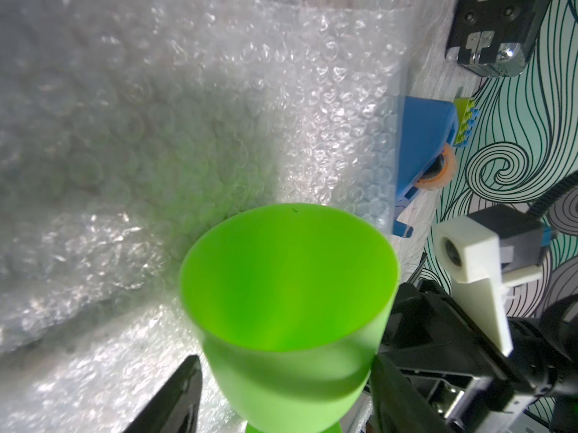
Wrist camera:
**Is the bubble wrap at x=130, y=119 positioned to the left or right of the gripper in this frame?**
Left

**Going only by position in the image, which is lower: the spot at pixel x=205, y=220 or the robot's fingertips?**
The robot's fingertips

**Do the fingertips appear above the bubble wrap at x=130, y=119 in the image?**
No

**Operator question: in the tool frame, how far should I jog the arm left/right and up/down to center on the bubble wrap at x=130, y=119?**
Left 50 mm / up 80 mm

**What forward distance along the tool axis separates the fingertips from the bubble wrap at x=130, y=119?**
Approximately 25 mm

